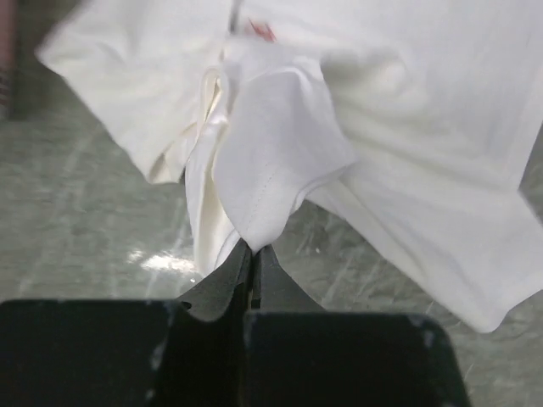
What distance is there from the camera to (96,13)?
1.145 ft

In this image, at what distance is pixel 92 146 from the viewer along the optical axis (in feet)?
1.186

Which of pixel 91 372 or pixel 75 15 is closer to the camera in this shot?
pixel 91 372

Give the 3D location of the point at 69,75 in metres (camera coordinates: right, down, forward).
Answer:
(-0.218, -0.142, 0.356)

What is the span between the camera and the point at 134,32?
0.350 m

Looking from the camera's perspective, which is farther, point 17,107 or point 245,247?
point 17,107

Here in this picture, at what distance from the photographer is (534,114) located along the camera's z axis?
0.343m

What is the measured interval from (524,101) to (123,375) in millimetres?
437

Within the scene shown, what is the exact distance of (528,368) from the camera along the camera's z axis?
367 mm

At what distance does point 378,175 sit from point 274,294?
29.8 cm

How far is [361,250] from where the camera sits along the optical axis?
362 mm

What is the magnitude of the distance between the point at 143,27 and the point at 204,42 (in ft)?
0.222

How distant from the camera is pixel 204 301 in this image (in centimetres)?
7.9

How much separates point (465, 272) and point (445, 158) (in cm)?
12.7

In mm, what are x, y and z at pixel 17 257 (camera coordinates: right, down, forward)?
(-290, 59, 376)

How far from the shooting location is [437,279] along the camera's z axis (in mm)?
361

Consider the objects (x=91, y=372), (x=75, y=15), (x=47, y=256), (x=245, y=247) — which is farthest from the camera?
(x=47, y=256)

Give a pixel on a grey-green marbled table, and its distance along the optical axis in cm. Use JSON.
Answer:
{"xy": [75, 229], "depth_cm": 37.0}

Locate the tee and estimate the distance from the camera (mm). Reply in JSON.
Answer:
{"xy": [407, 110], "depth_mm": 347}
